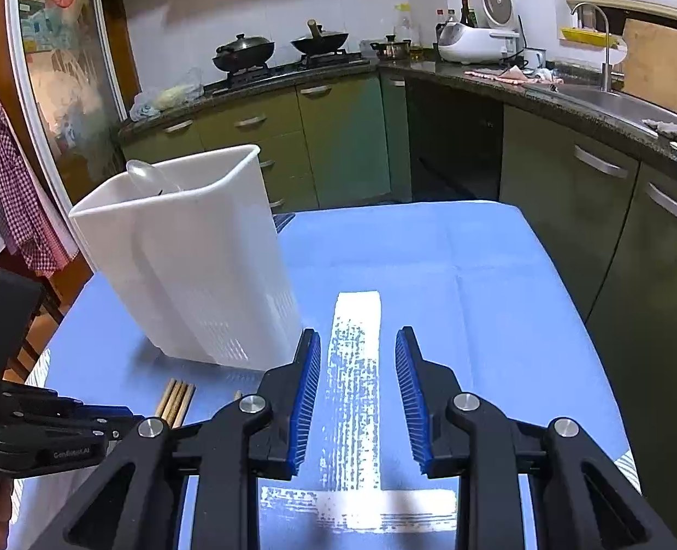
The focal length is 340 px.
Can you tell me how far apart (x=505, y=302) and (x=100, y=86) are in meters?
1.787

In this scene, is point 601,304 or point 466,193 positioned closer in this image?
point 601,304

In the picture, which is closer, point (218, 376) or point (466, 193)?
point (218, 376)

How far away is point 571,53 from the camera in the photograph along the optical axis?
2.679ft

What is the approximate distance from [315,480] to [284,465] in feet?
0.479

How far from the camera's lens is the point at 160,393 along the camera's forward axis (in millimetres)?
247

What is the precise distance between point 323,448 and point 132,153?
162.5 centimetres

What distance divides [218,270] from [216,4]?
6.705ft

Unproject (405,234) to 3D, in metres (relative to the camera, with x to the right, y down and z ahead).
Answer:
(0.074, -0.045, 0.367)

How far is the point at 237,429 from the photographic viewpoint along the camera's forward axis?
0.070 m

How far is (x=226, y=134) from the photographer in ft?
4.553

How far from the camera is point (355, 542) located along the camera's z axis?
0.484ft

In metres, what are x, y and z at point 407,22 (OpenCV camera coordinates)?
(0.411, -1.547, 1.606)

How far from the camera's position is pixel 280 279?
22.8cm

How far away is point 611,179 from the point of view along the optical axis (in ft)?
1.472

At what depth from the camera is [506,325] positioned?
0.813 feet

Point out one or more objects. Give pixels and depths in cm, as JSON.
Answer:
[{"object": "spoon", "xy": [148, 175], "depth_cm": 21.4}]

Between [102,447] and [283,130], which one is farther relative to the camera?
[283,130]
